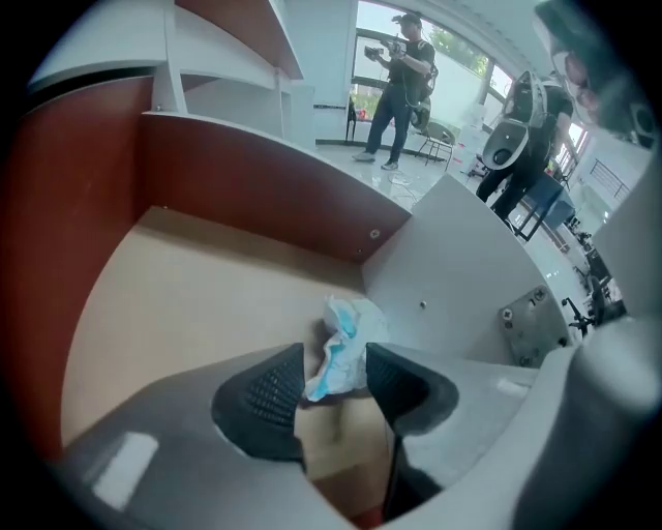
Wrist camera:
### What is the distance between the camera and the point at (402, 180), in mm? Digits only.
1363

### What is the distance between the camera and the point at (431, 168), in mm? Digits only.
1853

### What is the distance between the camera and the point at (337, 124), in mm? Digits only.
1832

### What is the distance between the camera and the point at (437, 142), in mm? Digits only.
1661

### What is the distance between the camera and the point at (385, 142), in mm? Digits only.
2024

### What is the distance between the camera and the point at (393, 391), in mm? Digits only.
70

